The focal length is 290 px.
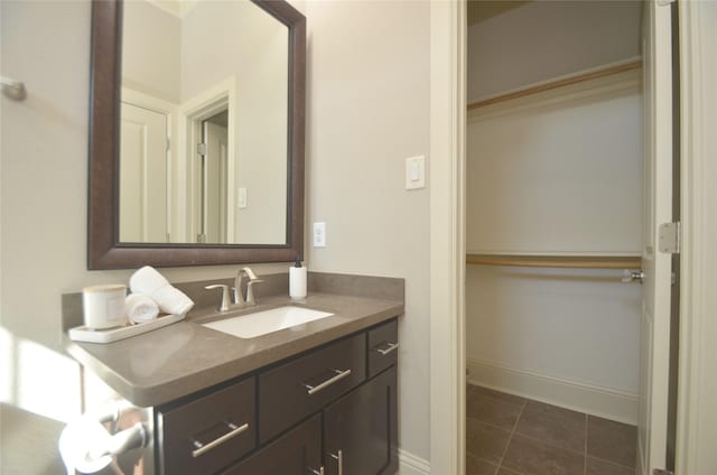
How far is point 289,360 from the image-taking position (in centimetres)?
76

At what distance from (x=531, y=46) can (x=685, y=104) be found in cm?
158

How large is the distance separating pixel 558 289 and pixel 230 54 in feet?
7.54

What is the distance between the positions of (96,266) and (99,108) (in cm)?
47

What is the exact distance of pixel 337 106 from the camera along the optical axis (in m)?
1.42

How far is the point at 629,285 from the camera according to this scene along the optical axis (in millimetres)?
1743

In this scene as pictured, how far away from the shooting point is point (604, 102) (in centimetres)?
179

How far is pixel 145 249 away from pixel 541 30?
2647 mm

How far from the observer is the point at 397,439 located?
1.21 metres

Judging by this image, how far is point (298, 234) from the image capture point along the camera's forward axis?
4.78 ft

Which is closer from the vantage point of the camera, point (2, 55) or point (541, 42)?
point (2, 55)

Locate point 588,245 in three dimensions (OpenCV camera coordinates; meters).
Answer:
(1.45, 0.05, 1.85)

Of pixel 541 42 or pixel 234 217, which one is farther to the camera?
pixel 541 42

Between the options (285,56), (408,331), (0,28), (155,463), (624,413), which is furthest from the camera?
(624,413)

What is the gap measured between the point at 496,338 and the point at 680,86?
1747mm

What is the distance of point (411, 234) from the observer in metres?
1.20

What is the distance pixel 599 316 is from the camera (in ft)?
5.96

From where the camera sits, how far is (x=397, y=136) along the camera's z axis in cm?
124

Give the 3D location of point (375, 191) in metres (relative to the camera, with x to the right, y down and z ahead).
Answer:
(0.08, -0.20, 1.29)

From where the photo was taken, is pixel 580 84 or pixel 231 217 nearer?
pixel 231 217

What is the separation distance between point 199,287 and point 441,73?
1.23 m

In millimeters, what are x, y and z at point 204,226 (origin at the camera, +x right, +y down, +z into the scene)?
(-605, -42, 1152)

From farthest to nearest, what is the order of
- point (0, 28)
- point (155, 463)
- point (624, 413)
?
point (624, 413) → point (0, 28) → point (155, 463)
